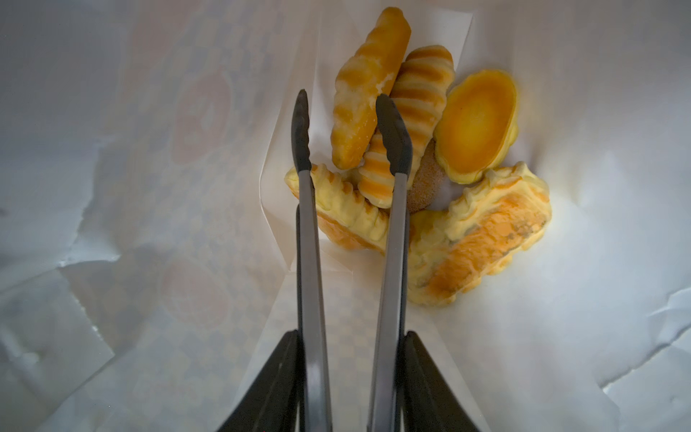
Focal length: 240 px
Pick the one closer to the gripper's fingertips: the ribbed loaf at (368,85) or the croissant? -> The croissant.
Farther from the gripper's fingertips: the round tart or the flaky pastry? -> The round tart.
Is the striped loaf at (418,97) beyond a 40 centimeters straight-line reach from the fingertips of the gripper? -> No.
